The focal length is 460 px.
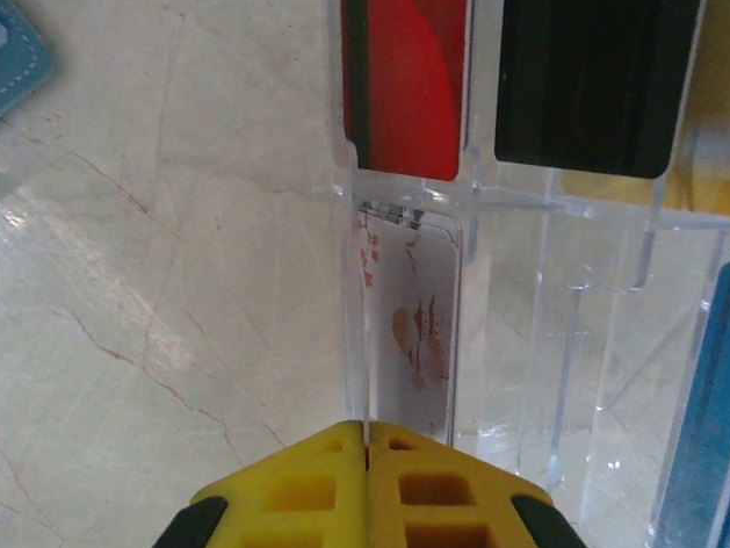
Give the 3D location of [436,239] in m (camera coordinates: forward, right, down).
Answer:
(0.105, 0.016, -0.008)

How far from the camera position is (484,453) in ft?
0.60

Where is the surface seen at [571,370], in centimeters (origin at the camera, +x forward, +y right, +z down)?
(17.3, 7.9, 3.7)

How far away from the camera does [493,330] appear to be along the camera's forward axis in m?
0.17

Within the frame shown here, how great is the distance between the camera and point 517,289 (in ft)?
0.53

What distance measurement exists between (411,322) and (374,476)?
2.11 inches

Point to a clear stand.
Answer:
(551,347)

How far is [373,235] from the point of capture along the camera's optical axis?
12.8 cm

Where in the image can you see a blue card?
[702,439]

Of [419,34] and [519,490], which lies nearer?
[519,490]

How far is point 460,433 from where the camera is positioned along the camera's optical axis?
17.7 centimetres

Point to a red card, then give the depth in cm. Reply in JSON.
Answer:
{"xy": [406, 79], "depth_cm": 10.5}

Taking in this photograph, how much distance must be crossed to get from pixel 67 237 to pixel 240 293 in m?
0.06

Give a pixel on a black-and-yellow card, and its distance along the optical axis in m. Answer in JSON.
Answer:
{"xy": [598, 79], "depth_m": 0.094}

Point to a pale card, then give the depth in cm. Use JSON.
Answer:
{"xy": [412, 324], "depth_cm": 11.8}

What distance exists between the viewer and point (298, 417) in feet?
0.56

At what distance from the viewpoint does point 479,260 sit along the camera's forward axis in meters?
0.16

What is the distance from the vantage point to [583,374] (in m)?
0.17

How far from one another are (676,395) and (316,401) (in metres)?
0.14

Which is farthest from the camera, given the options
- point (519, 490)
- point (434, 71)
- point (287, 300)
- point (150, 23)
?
point (287, 300)

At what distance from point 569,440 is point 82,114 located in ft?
0.68
